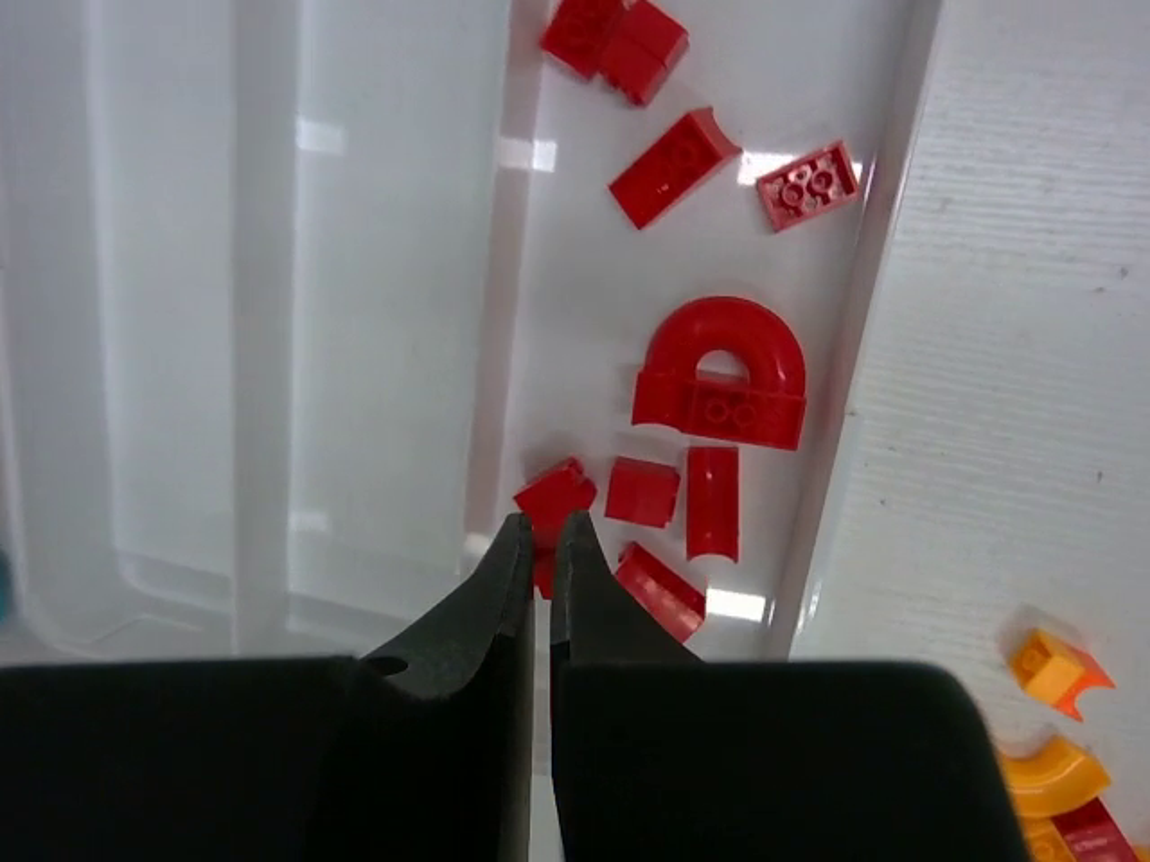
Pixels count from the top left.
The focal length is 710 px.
- How much length does the small red lego at x=692, y=151 have in mm? Leave out the unit.
= 33
- Would you say the small red lego at x=692, y=151 is wider than 30 mm?
= no
- What distance is the small red lego at x=692, y=151 from the camera at in mm? Leave out the unit.
= 195
